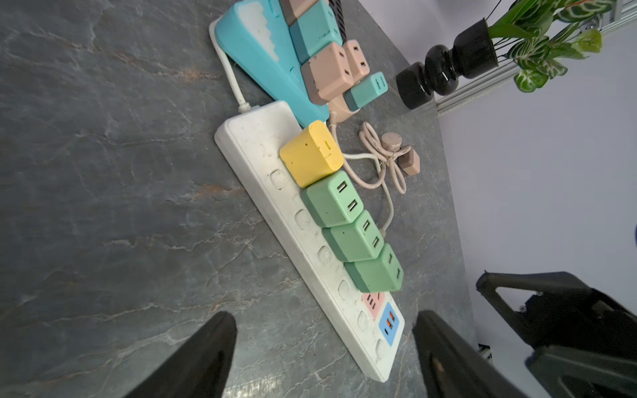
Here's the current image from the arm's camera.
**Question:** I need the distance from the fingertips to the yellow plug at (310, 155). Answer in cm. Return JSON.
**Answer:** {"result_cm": 12.5}

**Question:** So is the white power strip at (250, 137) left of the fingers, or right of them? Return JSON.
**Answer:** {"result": "left"}

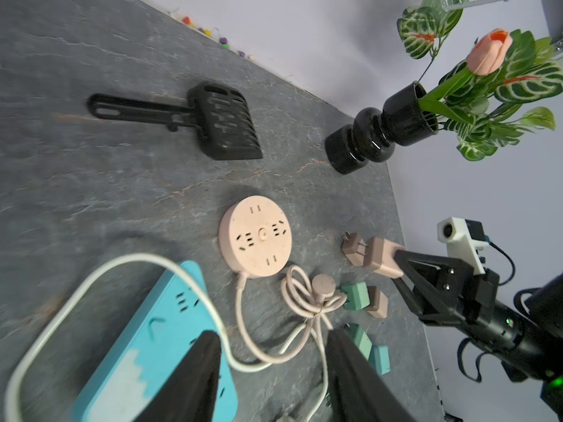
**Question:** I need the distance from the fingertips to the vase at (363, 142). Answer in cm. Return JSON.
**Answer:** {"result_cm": 42.1}

